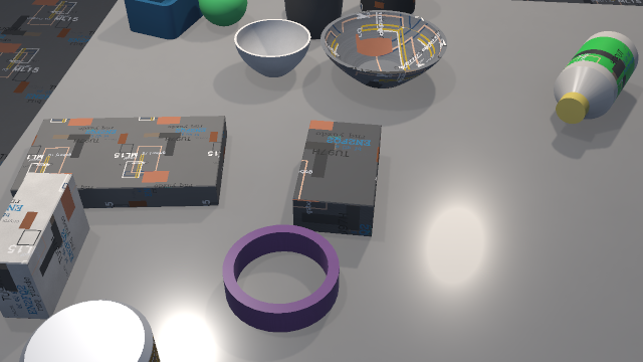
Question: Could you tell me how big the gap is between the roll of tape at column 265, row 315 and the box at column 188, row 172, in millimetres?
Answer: Approximately 67 mm

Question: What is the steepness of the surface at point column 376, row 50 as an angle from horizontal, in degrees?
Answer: Approximately 43 degrees

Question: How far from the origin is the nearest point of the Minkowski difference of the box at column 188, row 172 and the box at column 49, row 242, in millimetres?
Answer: Approximately 23 mm

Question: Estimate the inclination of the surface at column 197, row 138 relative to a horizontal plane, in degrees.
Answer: Approximately 0 degrees

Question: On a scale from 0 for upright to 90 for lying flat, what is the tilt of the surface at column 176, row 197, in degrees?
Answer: Approximately 0 degrees

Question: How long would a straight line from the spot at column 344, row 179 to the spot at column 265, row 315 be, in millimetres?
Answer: Approximately 150 mm

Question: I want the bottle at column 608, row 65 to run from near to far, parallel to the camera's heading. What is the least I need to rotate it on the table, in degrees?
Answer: Approximately 35 degrees

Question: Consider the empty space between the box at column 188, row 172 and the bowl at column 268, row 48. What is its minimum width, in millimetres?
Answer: Approximately 93 mm

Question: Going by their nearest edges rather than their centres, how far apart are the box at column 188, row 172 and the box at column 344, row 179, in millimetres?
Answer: Approximately 74 mm

